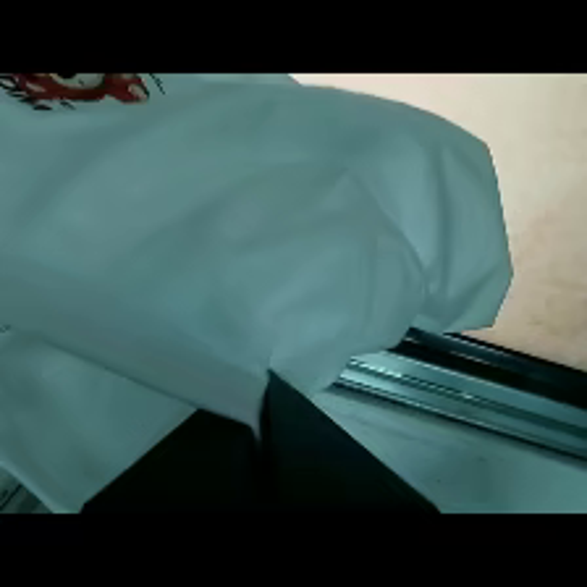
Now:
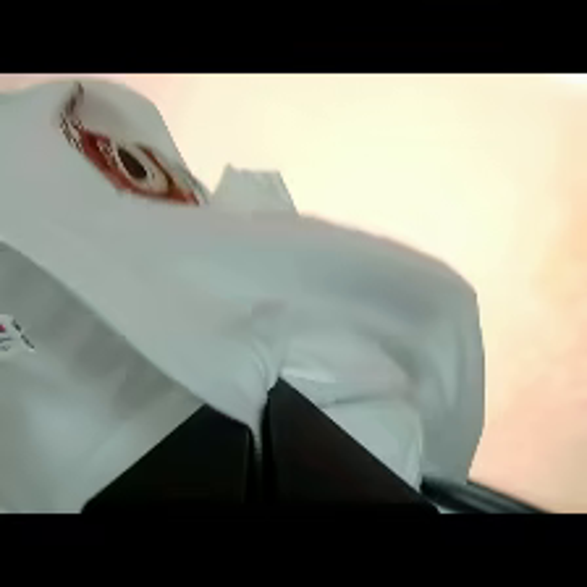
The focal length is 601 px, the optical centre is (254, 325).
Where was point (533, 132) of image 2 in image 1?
out of view
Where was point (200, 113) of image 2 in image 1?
out of view
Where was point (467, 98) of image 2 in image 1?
out of view
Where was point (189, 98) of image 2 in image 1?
out of view
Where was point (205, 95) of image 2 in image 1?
out of view
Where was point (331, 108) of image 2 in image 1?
out of view
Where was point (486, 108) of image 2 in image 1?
out of view
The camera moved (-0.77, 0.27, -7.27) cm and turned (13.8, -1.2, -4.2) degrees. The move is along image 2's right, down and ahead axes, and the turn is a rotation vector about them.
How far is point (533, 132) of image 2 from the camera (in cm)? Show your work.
Match in image 1: out of view, so can't triangulate
Estimated depth ~ 44.4 cm
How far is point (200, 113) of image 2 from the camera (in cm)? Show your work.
Match in image 1: out of view, so can't triangulate
Estimated depth ~ 50.4 cm
